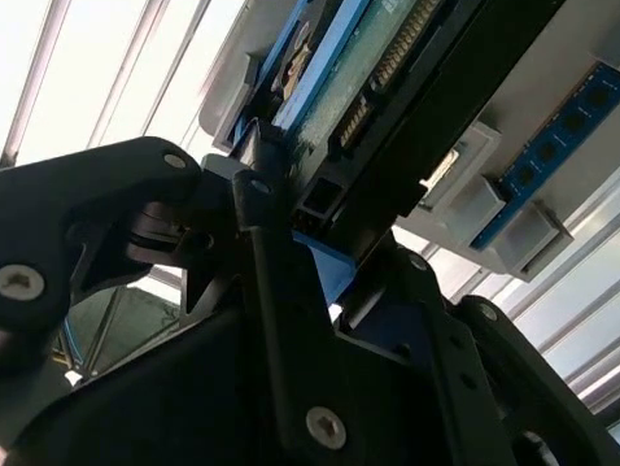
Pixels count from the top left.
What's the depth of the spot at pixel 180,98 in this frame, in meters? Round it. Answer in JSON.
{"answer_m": 0.26}

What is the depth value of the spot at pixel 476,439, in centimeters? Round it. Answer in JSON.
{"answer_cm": 8}

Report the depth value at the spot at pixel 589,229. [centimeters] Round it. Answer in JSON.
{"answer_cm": 31}

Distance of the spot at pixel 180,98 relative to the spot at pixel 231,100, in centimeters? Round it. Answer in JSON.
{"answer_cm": 4}

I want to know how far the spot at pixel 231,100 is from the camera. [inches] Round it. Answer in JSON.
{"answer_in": 9}

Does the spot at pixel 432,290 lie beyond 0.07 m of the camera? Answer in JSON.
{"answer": true}

